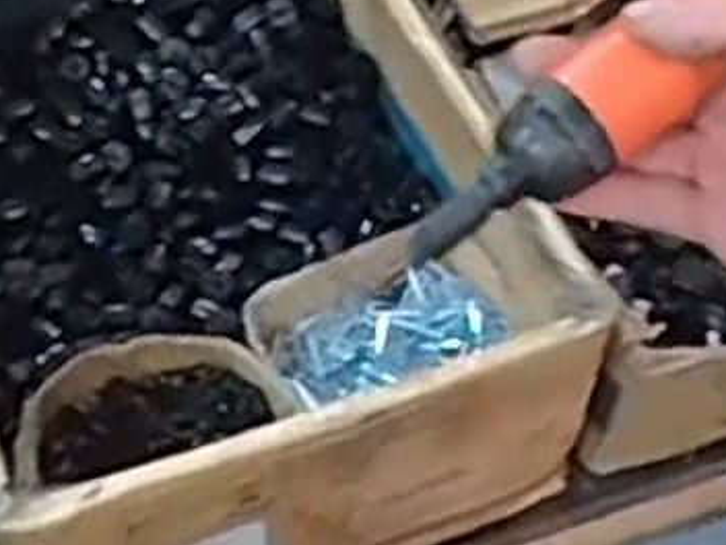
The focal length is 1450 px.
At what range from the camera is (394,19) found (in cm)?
94.6

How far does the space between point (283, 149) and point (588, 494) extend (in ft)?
1.000

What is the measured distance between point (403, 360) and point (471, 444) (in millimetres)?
139

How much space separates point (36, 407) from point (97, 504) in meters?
0.163

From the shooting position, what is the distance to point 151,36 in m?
1.038

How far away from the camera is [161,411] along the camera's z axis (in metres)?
0.876

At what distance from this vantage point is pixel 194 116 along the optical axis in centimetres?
100.6

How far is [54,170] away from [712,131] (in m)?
0.561

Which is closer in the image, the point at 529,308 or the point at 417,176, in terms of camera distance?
the point at 529,308

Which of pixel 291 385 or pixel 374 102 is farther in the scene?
pixel 374 102

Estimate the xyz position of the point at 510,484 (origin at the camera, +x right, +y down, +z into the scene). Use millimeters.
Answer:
(83, 120, 834)

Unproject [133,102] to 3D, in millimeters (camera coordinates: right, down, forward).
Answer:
(-162, -120, 1018)

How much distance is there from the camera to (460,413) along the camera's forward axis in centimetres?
76.9

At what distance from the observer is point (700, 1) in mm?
493

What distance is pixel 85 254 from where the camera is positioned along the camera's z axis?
957mm

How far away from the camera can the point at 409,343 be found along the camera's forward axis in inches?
36.34

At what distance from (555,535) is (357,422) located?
201 millimetres

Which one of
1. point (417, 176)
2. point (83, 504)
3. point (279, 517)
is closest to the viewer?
point (83, 504)

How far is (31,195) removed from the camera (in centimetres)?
97.9

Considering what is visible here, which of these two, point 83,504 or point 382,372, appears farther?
point 382,372

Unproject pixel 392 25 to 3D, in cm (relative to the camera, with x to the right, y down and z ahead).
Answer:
(1.9, -16.1, 95.7)

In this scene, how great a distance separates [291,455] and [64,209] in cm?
31.2

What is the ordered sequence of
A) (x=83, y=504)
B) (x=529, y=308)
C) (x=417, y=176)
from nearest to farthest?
(x=83, y=504) → (x=529, y=308) → (x=417, y=176)
